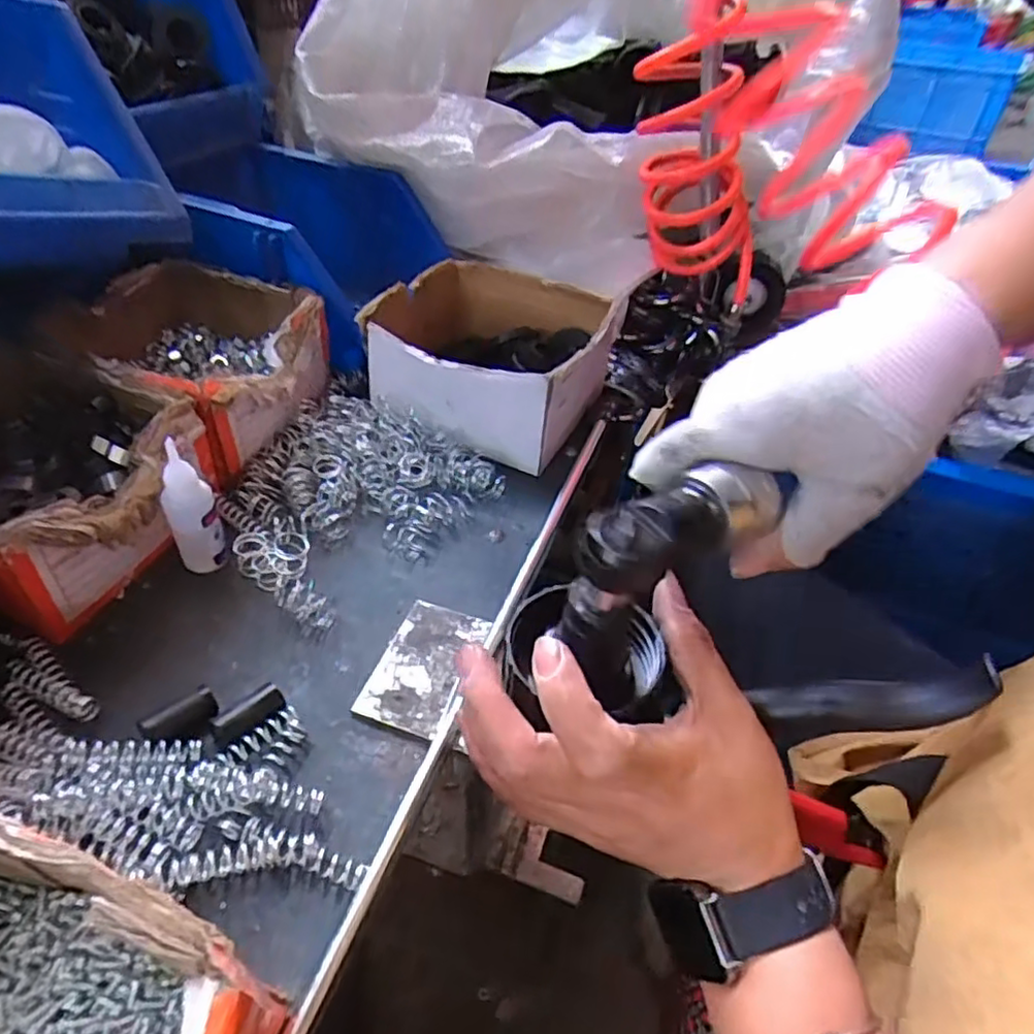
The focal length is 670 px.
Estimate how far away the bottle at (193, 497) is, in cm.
35.6
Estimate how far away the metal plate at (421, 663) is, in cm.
33.6
